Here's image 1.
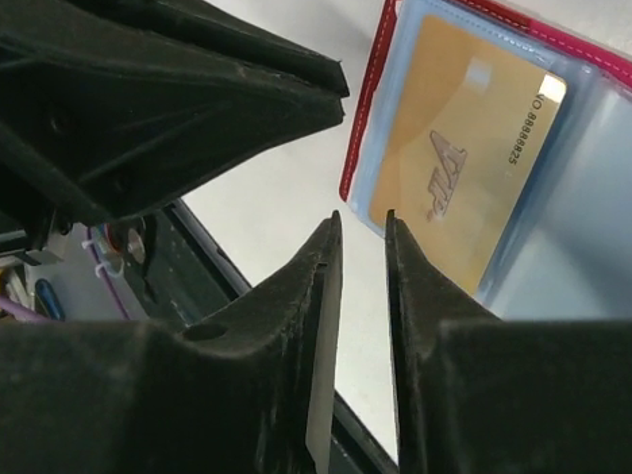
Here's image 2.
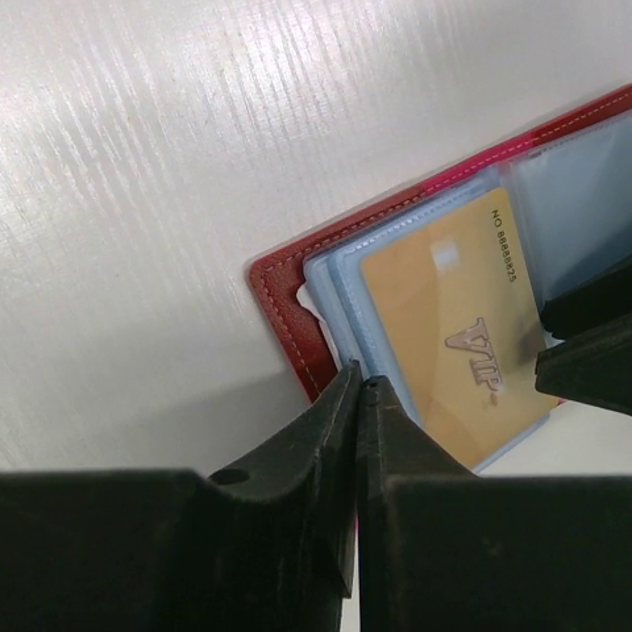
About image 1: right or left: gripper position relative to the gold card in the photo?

left

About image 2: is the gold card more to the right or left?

right

